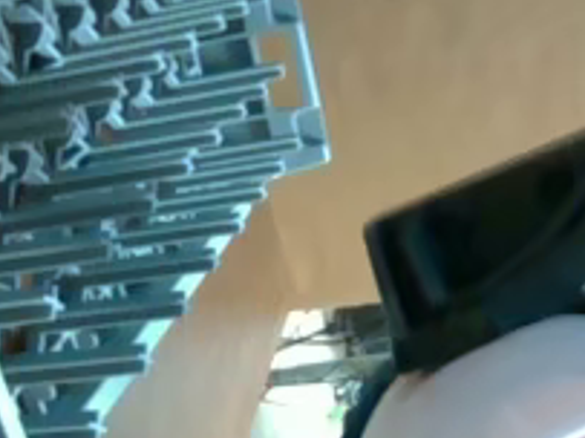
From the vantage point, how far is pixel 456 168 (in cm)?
86.0

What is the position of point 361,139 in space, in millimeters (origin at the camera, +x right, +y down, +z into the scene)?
(63, -70, 864)

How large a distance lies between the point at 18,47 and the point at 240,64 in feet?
0.608

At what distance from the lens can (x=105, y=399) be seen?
39.9 centimetres

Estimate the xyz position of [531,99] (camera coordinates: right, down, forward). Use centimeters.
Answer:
(20.8, -10.2, 82.3)

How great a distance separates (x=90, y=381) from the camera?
411 mm

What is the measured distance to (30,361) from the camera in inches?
16.51

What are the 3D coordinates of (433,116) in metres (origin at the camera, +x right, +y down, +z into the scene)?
(0.126, -0.089, 0.843)

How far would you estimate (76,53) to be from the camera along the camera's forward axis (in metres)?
0.511

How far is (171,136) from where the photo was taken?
1.859 feet

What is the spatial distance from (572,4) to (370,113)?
7.59 inches

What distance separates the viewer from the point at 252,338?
2.703ft

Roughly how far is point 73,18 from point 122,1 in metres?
0.049

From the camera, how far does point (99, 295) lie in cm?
48.0

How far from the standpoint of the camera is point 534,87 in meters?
0.819
